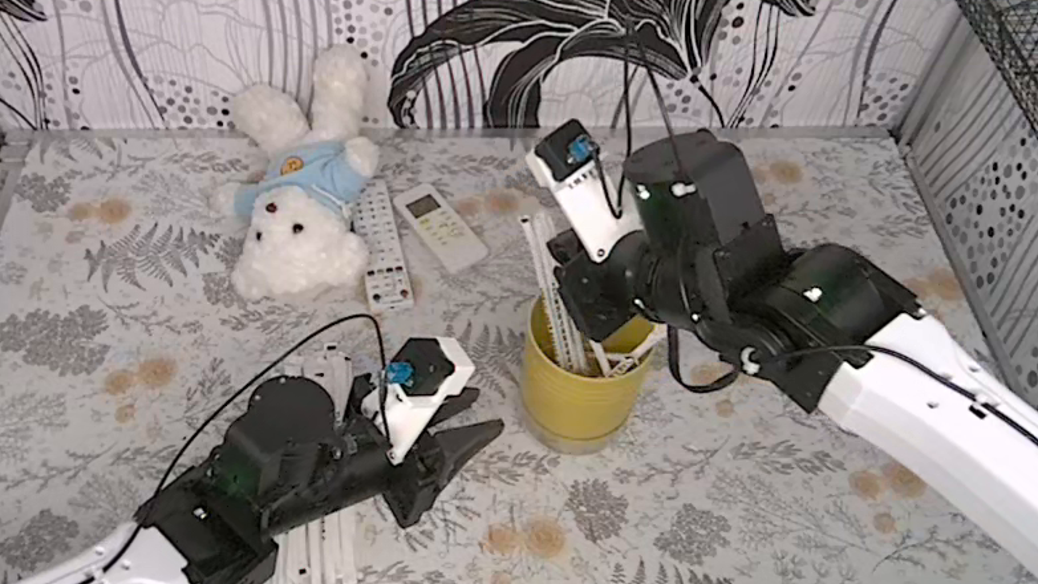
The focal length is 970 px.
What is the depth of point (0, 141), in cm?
126.5
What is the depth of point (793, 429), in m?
0.972
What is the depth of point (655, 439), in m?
0.969
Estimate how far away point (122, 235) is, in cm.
114.2
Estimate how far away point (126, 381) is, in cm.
101.9
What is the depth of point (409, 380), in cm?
64.8
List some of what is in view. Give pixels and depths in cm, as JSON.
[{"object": "white remote control", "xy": [382, 271], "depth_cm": 108.0}, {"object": "white remote with screen", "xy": [433, 220], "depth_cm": 113.4}, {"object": "white teddy bear blue shirt", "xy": [303, 236], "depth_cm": 102.2}]
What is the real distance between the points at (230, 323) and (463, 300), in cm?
25.9
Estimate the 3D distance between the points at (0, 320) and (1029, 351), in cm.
112.1
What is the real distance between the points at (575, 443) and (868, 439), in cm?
45.4
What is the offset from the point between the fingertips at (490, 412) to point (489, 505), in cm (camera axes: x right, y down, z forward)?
1.4, 12.1, 16.4
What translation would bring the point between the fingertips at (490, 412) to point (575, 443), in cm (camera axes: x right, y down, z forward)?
10.1, 6.8, 18.7
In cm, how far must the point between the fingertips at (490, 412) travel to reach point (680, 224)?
26.1
